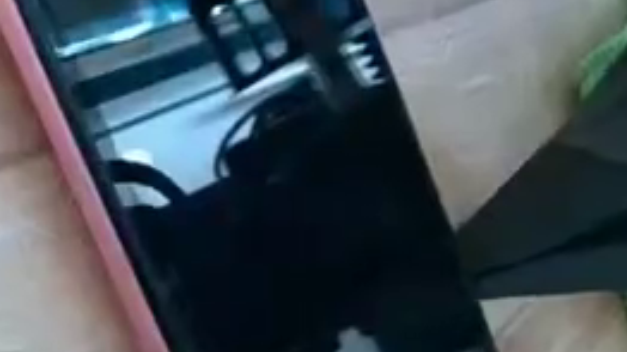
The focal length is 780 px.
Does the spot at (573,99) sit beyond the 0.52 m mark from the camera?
No.
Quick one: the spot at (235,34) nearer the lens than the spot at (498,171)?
Yes.
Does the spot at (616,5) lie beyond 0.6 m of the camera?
No.
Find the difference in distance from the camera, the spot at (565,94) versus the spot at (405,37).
0.052 m.
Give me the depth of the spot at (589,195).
0.154 m.
